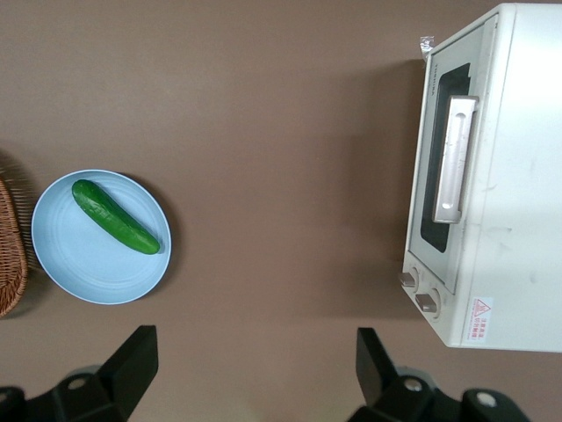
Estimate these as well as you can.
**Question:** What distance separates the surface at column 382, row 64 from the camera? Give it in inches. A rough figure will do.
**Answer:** 20

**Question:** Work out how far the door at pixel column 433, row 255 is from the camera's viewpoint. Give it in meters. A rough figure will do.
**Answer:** 0.44

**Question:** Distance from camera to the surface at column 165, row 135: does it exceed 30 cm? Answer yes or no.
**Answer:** Yes

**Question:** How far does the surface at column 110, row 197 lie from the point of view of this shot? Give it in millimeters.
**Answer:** 539

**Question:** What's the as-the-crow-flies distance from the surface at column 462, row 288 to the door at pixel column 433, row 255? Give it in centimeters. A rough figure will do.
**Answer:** 8

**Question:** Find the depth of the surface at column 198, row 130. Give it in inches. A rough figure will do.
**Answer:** 21

